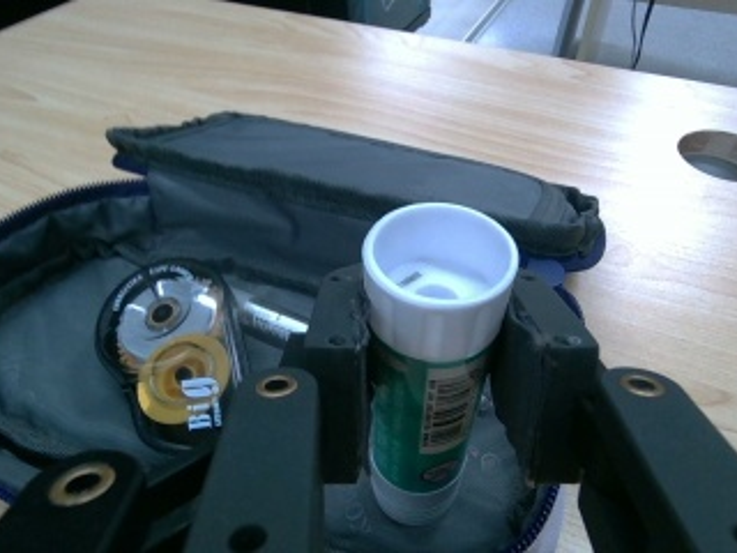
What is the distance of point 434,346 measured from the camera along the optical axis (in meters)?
0.081

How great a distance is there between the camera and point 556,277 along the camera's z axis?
167 mm

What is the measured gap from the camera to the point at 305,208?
0.660ft

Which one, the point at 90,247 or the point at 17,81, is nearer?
the point at 90,247

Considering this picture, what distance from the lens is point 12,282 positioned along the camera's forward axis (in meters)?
0.201

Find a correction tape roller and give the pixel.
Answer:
[171,351]

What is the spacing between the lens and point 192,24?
424 millimetres

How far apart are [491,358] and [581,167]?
0.215 meters

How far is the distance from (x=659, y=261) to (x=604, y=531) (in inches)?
7.29

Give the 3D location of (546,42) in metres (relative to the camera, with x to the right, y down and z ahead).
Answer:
(0.642, -0.839, 1.763)

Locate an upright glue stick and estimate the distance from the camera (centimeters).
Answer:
(431, 355), 8.2 centimeters

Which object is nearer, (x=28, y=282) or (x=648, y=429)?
(x=648, y=429)

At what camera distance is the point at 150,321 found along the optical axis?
17.4 cm

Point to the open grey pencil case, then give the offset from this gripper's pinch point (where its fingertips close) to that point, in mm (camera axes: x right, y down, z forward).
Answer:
[40,346], offset (-133, 19, 75)

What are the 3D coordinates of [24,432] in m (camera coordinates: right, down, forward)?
(-0.110, 0.050, 0.163)

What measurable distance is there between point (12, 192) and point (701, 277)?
1.145 feet

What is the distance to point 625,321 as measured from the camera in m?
0.199

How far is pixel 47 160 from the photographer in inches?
11.74

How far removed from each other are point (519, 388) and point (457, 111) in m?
0.263

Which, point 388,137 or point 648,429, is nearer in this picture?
point 648,429
